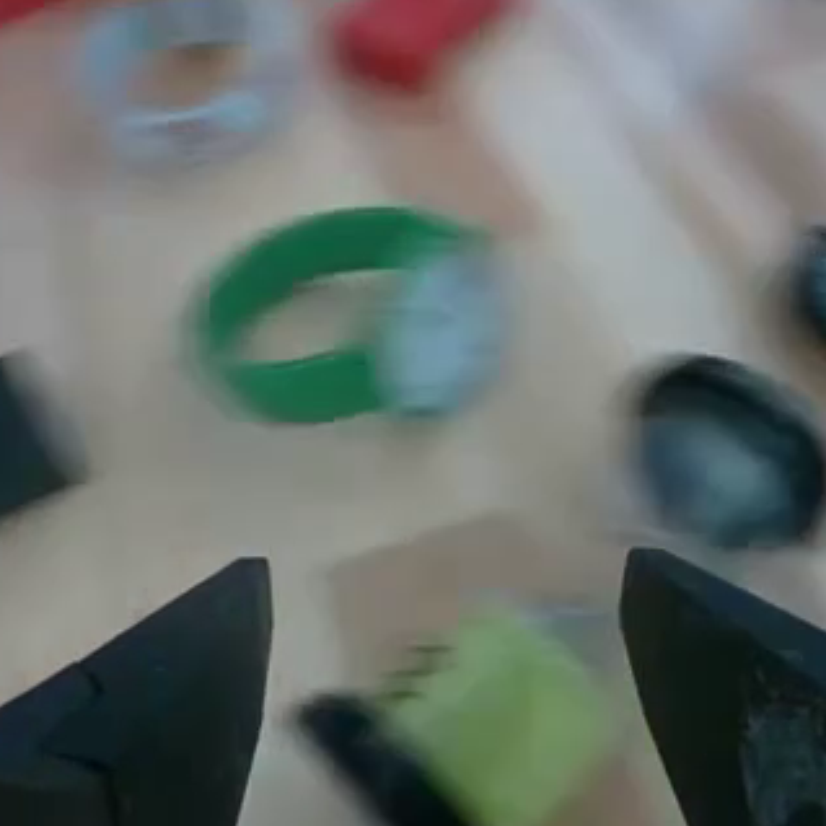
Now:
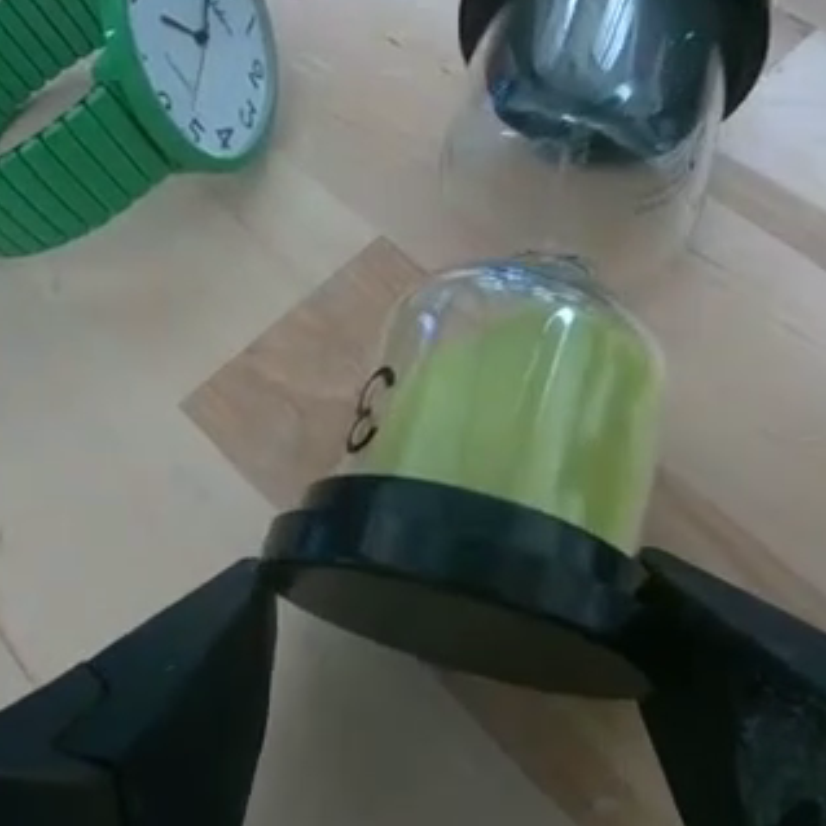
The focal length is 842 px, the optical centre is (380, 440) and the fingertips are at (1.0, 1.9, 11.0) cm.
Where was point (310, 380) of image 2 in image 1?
[417, 594]
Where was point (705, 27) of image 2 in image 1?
[784, 504]
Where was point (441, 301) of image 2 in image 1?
[497, 611]
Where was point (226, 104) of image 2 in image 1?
[438, 368]
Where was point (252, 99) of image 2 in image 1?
[458, 368]
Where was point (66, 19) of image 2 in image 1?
[355, 248]
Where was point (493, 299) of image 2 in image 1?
[518, 632]
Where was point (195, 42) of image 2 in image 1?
[434, 325]
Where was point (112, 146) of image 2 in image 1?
[346, 383]
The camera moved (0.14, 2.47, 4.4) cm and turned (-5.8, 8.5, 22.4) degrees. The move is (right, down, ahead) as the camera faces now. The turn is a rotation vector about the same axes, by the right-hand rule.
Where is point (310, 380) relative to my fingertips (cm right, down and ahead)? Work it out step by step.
Match in image 1: (417, 594)
Lens distortion: small
With the camera's turn undone = (417, 594) rotated by (5.8, -8.5, -22.4) degrees = (334, 508)
Parallax in y = 508 - 380 = 128 px
Pixels from centre = 508 - 440 = 68 px
Depth = (focal length * move down - pixels from centre * move ahead) / parallax = (842 * 2.47 - 68 * 4.4) / 128 = (2079.74 - 299.2) / 128 = 1780.54 / 128 = 13.9 cm
Right of the camera = (x - centre x) * depth / focal length = (310 - 380) * 13.9 / 842 = -1.2 cm
Down from the camera = (y - centre y) * depth / focal length = (380 - 440) * 13.9 / 842 = -1.0 cm
Offset = (right, down, depth) - fingertips = (-1.2, -1.0, 13.9) - (1.0, 1.9, 11.0) = (-2.2, -2.9, 2.9) cm
Between the fingers? no
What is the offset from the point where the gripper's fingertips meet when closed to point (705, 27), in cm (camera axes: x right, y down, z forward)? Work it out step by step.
Match in image 1: (784, 504)
Lens distortion: small
With the camera's turn undone = (784, 504) rotated by (5.8, -8.5, -22.4) degrees = (623, 292)
Parallax in y = 292 - 27 = 265 px
Pixels from centre = 292 - 440 = -148 px
Depth = (focal length * move down - pixels from centre * move ahead) / parallax = (842 * 2.47 - (-148) * 4.4) / 265 = (2079.74 - (-651.2)) / 265 = 2730.94 / 265 = 10.3 cm
Right of the camera = (x - centre x) * depth / focal length = (705 - 380) * 10.3 / 842 = 4.0 cm
Down from the camera = (y - centre y) * depth / focal length = (27 - 440) * 10.3 / 842 = -5.1 cm
Offset = (right, down, depth) - fingertips = (4.0, -5.1, 10.3) - (1.0, 1.9, 11.0) = (3.0, -7.0, -0.7) cm
Between the fingers? no
